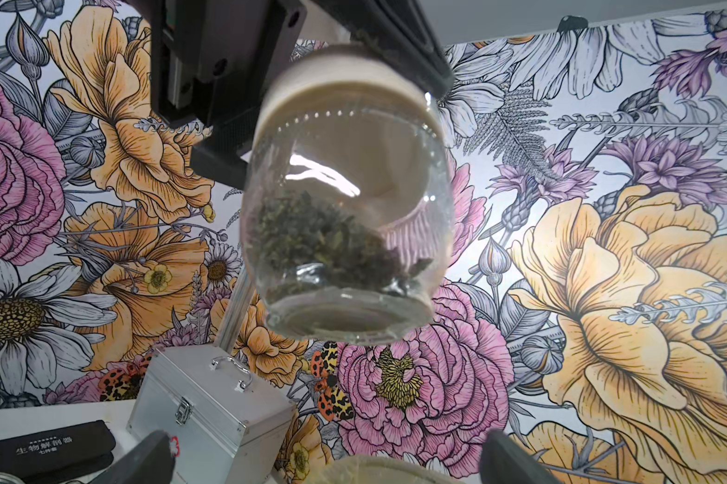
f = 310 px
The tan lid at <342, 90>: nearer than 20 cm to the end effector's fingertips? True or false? true
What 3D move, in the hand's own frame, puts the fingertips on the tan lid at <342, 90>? right 0.4 cm / up 9.0 cm / forward 4.0 cm
